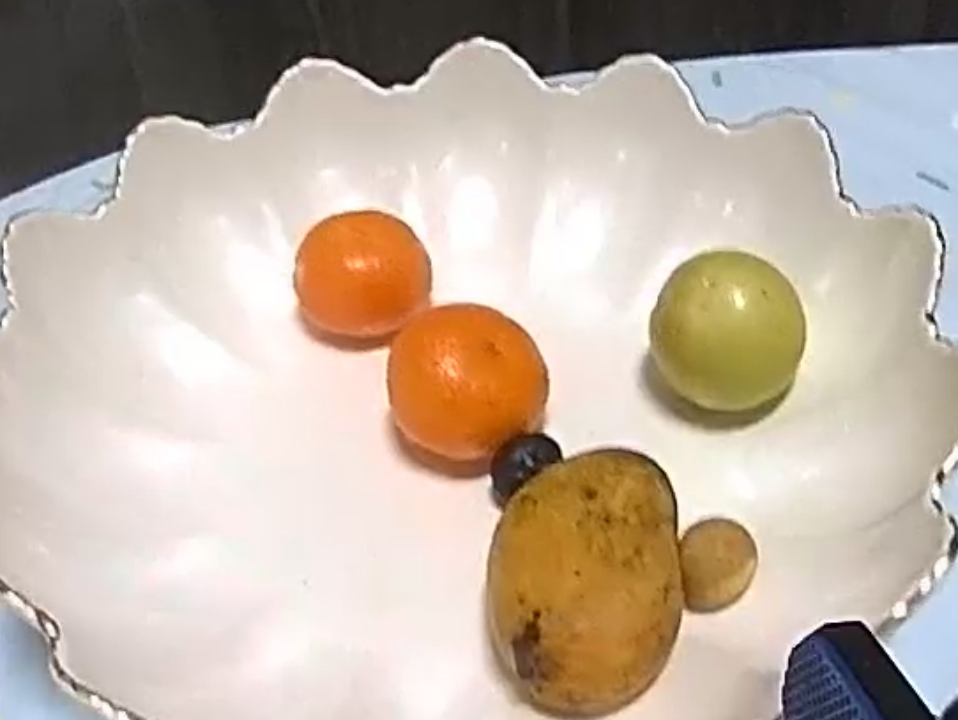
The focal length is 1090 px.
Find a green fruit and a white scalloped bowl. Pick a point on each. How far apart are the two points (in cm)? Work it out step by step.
Green fruit: at (729, 310), depth ≈ 29.8 cm
White scalloped bowl: at (237, 566), depth ≈ 29.9 cm
Gap across the image ≈ 15.7 cm
Depth gap = 29.9 - 29.8 = 0.1 cm
Total distance = sqrt(gap across the image^2 + depth gap^2) = sqrt(15.7^2 + 0.1^2) = 15.7 cm
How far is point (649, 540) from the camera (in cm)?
25.6
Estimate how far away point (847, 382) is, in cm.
30.0
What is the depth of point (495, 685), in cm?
26.2
